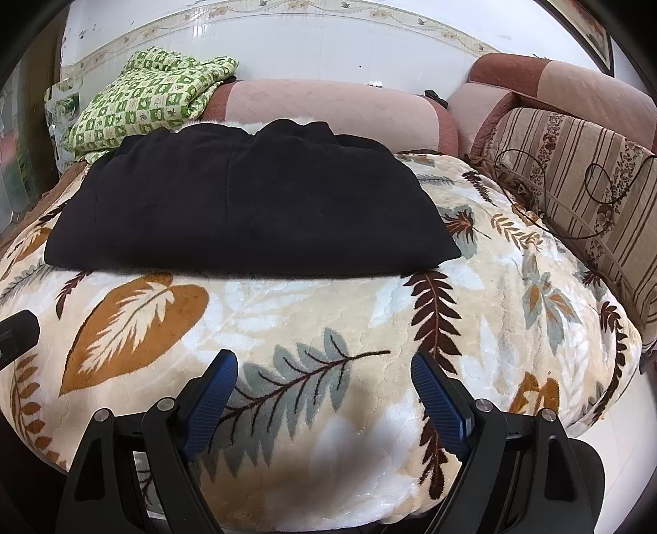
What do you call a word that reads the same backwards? A palindrome
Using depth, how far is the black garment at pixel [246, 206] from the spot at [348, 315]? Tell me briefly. It's about 0.119 m.
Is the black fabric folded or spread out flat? The black fabric is folded.
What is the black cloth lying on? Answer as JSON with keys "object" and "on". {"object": "black cloth", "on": "leaf-patterned cover"}
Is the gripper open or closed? Open
